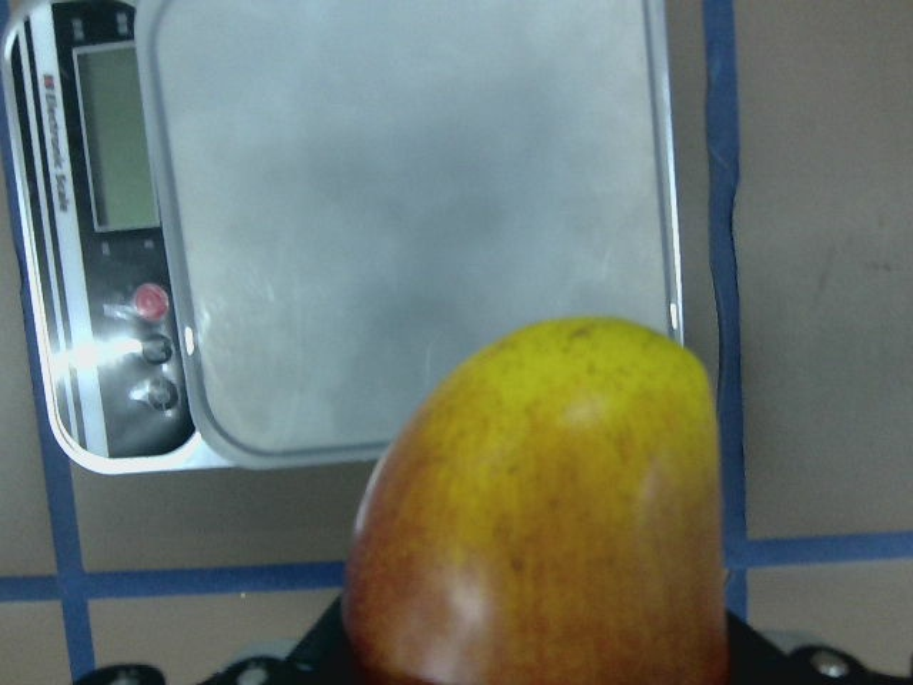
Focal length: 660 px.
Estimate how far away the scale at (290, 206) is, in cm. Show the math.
True span ~ 20.1 cm
Edge pixels: (23, 238), (675, 218)
Span in pixels = sqrt((675 - 23)**2 + (238 - 218)**2) = 652 px
Depth = focal length * true span / span in pixels = 660 * 20.1 / 652 = 20.3 cm
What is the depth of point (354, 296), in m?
0.193
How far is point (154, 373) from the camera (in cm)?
21.2
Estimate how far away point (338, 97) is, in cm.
18.7
